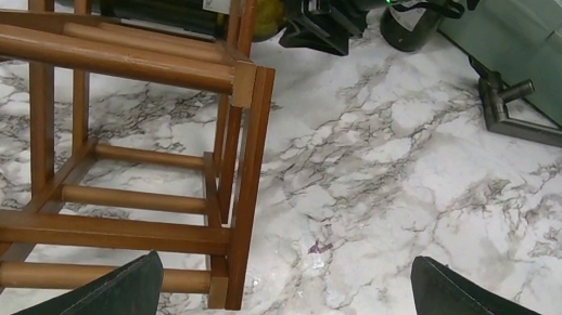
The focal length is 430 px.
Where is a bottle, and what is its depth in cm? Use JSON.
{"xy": [408, 25], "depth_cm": 54.6}
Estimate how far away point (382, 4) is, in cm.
35.6
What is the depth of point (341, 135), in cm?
49.4
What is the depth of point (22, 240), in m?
0.20
